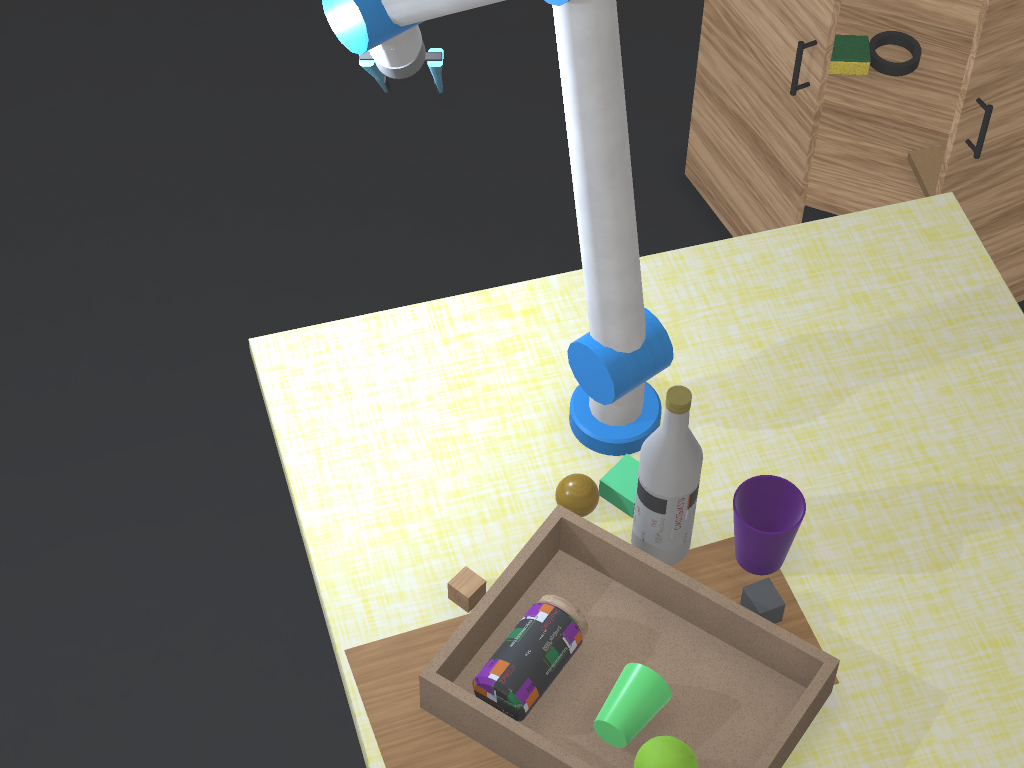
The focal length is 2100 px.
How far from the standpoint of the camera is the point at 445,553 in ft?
8.767

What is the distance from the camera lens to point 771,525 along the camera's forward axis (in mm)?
2676

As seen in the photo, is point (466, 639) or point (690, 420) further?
point (690, 420)

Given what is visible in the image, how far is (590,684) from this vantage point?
8.370ft

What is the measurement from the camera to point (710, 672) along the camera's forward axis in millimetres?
2565

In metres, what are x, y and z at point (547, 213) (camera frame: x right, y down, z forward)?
(0.069, -0.331, 4.079)

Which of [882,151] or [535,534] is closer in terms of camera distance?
[535,534]

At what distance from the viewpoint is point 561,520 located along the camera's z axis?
2624 millimetres

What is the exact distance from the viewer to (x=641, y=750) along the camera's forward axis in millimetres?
2431

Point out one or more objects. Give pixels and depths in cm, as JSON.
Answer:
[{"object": "cup", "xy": [766, 522], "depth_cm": 267.6}]

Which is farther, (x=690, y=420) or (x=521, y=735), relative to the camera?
(x=690, y=420)

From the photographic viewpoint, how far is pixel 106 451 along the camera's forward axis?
145.70 inches

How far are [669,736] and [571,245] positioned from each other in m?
1.728

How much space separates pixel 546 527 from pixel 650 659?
207mm

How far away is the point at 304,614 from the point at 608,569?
989mm

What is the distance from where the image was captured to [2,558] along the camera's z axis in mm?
3556

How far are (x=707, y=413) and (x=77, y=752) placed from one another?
1207 mm

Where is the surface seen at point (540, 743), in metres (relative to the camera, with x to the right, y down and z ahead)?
(0.033, 0.414, 2.418)
